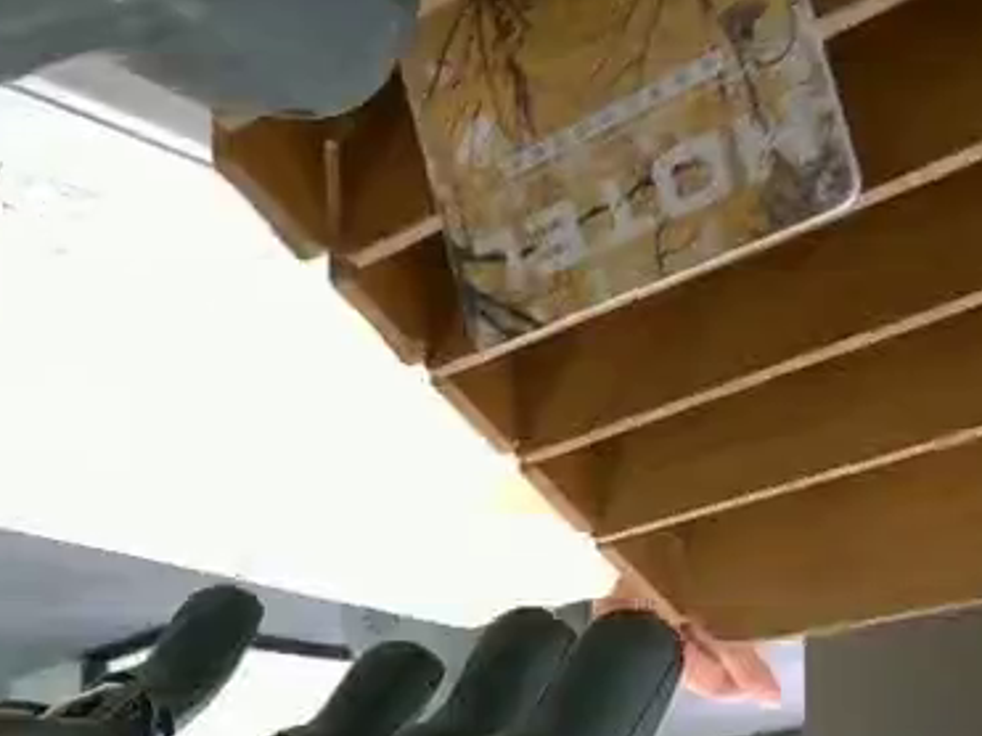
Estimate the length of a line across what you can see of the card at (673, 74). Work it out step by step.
Real size ~ 5.2 cm
Edges: (428, 171), (810, 21)
Size in the image = sqrt((810 - 428)**2 + (171 - 21)**2) = 410 px
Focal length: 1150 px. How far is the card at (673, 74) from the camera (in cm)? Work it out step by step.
Distance = focal length * real size / size in the image = 1150 * 5.2 / 410 = 14.6 cm
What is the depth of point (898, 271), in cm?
16.7
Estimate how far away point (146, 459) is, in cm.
47.3
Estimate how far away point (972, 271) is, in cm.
16.1
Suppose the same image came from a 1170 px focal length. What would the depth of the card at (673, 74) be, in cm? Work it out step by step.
Distance = focal length * real size / size in the image = 1170 * 5.2 / 410 = 14.8 cm
